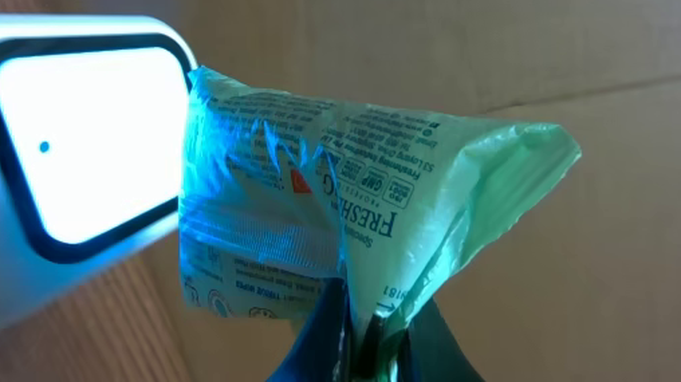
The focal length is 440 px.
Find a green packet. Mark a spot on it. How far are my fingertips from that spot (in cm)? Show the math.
Where the fingertips would meet: pixel (374, 298), depth ≈ 9.5 cm
Green packet: pixel (362, 193), depth ≈ 8.6 cm
Forward = object depth − fingertip depth = 8.6 − 9.5 = -0.9 cm
Right of the fingertips ≈ -0.2 cm
Down from the fingertips ≈ -2.4 cm
Distance = √(forward² + right² + down²) = √((-0.9)² + (-0.2)² + (-2.4)²) = 2.6 cm
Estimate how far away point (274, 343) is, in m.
0.307
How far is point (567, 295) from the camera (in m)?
0.314
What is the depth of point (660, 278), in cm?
30.6
